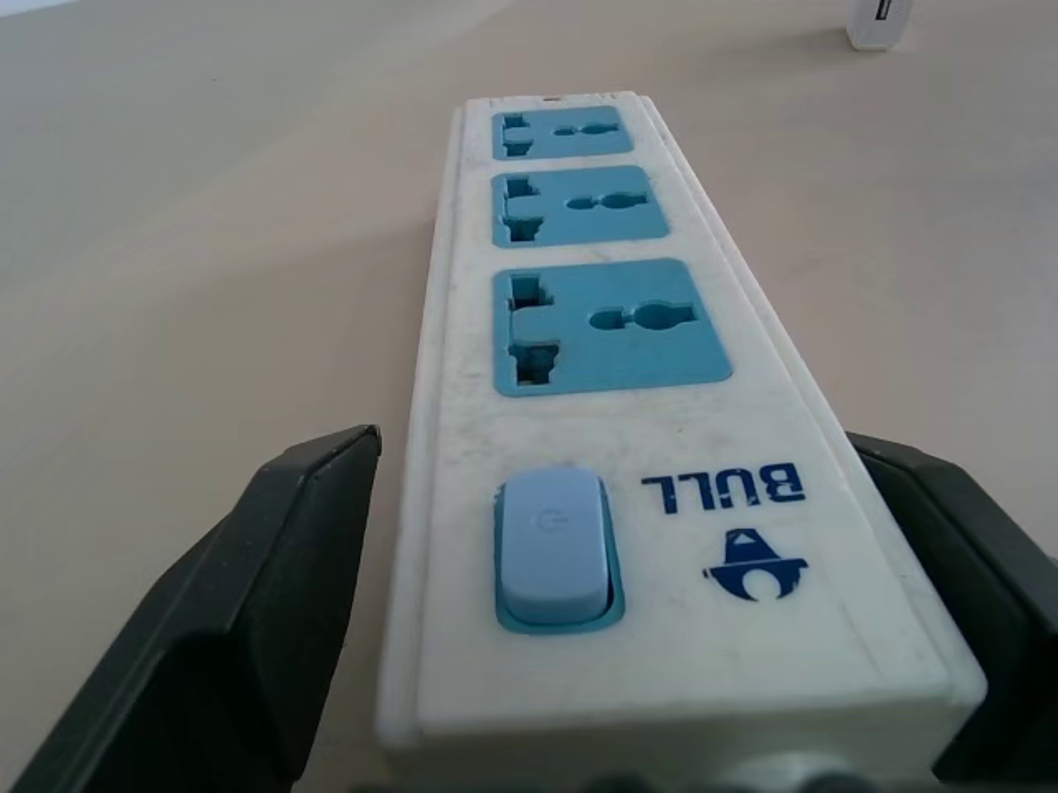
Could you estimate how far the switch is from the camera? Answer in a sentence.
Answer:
The depth of the switch is 6.6 centimetres.
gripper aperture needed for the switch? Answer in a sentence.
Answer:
For the switch, the width is 1.1 centimetres.
